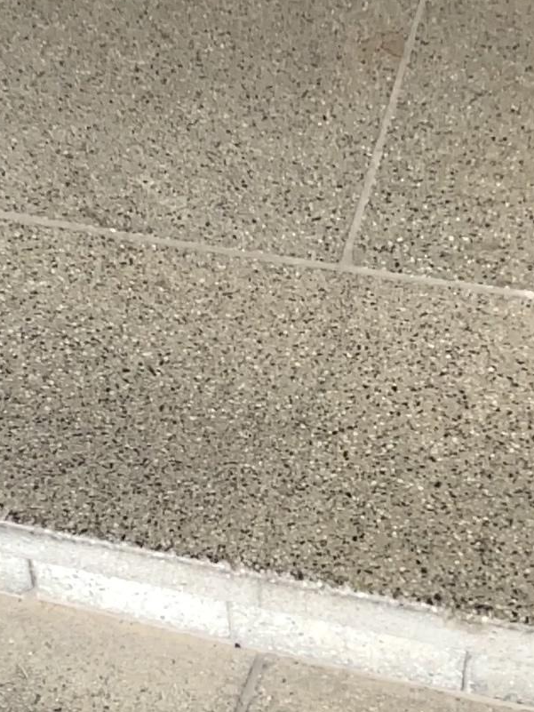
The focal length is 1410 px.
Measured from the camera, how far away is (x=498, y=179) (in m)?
1.51

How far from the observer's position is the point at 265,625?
1.20m

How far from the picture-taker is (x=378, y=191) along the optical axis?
4.92ft

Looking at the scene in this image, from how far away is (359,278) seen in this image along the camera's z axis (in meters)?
1.38

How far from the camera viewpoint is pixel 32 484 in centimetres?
118

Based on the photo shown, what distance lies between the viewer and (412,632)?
114 centimetres

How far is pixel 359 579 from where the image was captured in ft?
3.62

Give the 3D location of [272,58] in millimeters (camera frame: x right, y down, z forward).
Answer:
(7, -365, 1725)

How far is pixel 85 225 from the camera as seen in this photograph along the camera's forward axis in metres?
1.47

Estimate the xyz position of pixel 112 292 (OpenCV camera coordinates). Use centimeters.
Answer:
(-15, -6, 138)

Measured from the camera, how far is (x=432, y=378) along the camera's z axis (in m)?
1.27
